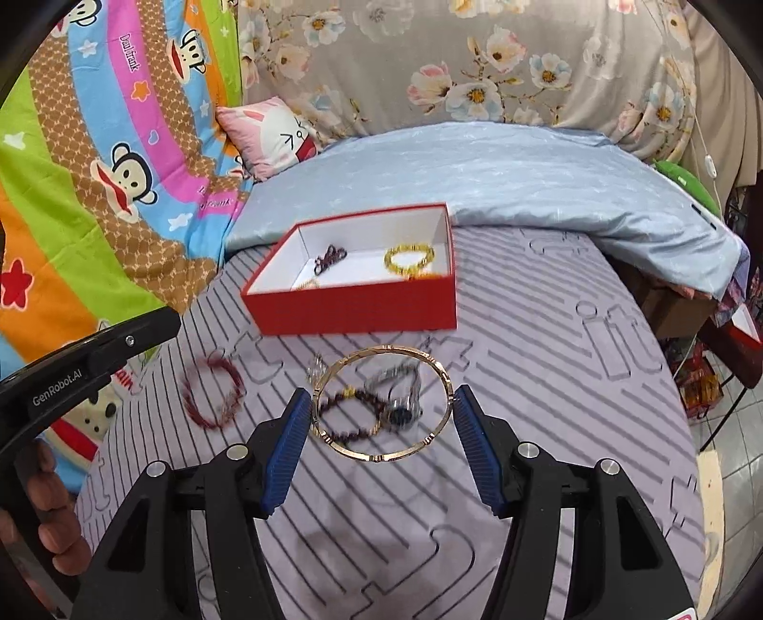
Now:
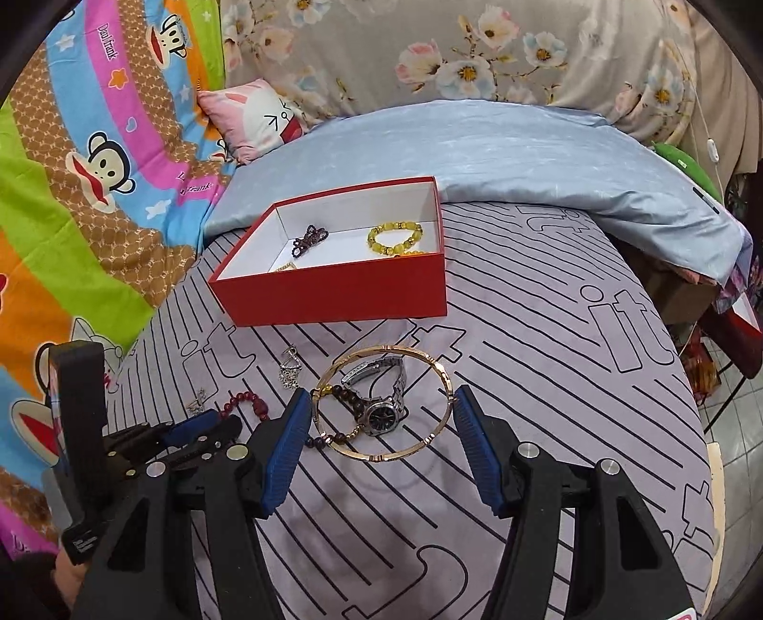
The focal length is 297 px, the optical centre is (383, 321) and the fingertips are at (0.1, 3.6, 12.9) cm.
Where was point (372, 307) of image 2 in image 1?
[389, 321]
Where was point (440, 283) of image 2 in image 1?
[451, 300]
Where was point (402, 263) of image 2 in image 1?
[416, 282]
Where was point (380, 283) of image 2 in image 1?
[396, 299]
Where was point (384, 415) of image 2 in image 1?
[402, 414]
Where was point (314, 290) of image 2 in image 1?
[336, 305]
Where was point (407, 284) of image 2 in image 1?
[420, 301]
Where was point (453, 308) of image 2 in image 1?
[462, 322]
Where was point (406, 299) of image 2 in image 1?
[420, 314]
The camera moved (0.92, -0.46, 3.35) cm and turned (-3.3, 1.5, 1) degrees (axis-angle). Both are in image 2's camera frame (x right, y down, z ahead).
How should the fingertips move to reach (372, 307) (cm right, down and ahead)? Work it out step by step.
In image 1: (389, 321)
Lens distortion: small
Without the rotation = (389, 321) rotated by (3.3, -1.5, -1) degrees = (381, 304)
Parallax in x = 381 - 372 = 9 px, too small to triangulate
Depth ≈ 26.0 cm
Right of the camera = (x - centre x) · depth / focal length = (372 - 383) · 26.0 / 297 = -1.0 cm
Down from the camera = (y - centre y) · depth / focal length = (307 - 321) · 26.0 / 297 = -1.2 cm
Offset = (right, down, depth) - fingertips = (-1.0, -1.2, 26.0) - (0.1, 3.6, 12.9) = (-1.1, -4.8, 13.1) cm
Between the fingers? no
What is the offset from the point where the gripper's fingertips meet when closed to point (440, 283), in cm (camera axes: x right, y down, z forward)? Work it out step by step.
In image 1: (451, 300)
Lens distortion: small
Without the rotation = (451, 300) rotated by (3.3, -1.5, -1) degrees = (443, 282)
Parallax in x = 443 - 440 = 3 px, too small to triangulate
Depth ≈ 23.2 cm
Right of the camera ≈ 4.6 cm
Down from the camera ≈ -3.0 cm
Offset = (right, down, depth) - fingertips = (4.6, -3.0, 23.2) - (0.1, 3.6, 12.9) = (4.5, -6.6, 10.3) cm
Between the fingers? no
